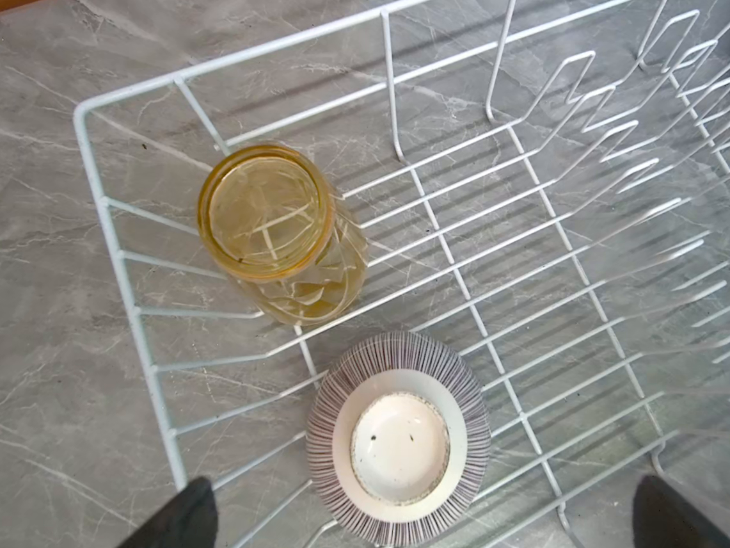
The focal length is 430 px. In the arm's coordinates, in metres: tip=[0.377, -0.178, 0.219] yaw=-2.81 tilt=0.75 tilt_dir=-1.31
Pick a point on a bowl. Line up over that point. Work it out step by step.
Bowl: pixel (400, 440)
Going straight down, the gripper lands at: (405, 443)
Offset right in the picture ≈ -0.003 m
Offset up in the picture ≈ 0.001 m
Picture right, in the arm's axes = (cos(yaw), sin(yaw)) = (cos(-2.81), sin(-2.81)) = (-0.946, -0.326)
Picture up, in the arm's axes = (-sin(yaw), cos(yaw)) = (0.326, -0.946)
Move = offset right · picture right + offset up · picture up = -0.003 · (-0.946, -0.326) + 0.001 · (0.326, -0.946) = (0.003, 0.000) m
Target = tip + move = (0.377, -0.178) + (0.003, 0.000) = (0.380, -0.178) m
Length of the move = √(0.003² + 0.000²) = 0.003 m
Lined up before the move (within 0.02 m)? 0.003 < 0.02, so yes
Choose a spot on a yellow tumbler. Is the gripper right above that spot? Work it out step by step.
Yellow tumbler: pixel (279, 233)
Going straight down, the gripper lands at: (405, 443)
Offset right in the picture ≈ -0.061 m
Offset up in the picture ≈ 0.089 m
Picture right, in the arm's axes = (cos(yaw), sin(yaw)) = (cos(-2.81), sin(-2.81)) = (-0.946, -0.326)
Picture up, in the arm's axes = (-sin(yaw), cos(yaw)) = (0.326, -0.946)
Move = offset right · picture right + offset up · picture up = -0.061 · (-0.946, -0.326) + 0.089 · (0.326, -0.946) = (0.087, -0.064) m
Target = tip + move = (0.377, -0.178) + (0.087, -0.064) = (0.464, -0.242) m
Length of the move = √(0.087² + (-0.064)²) = 0.108 m
Lined up (within 0.02 m)? 0.108 ≥ 0.02, so no
